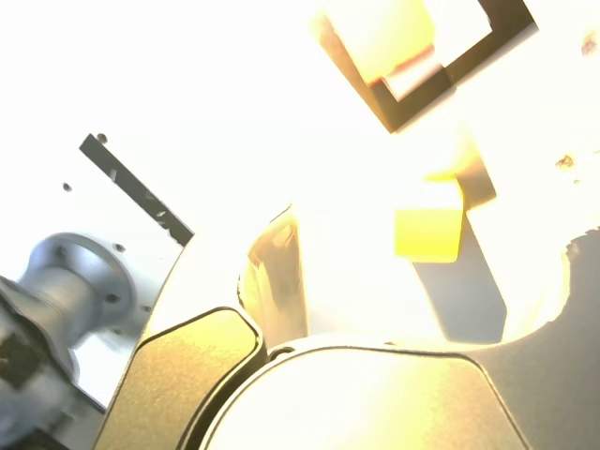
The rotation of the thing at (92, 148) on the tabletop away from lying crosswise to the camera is 46 deg.
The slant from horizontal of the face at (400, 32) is 1 deg.
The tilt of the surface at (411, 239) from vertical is 82 deg.
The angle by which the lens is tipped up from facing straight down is 30 deg.
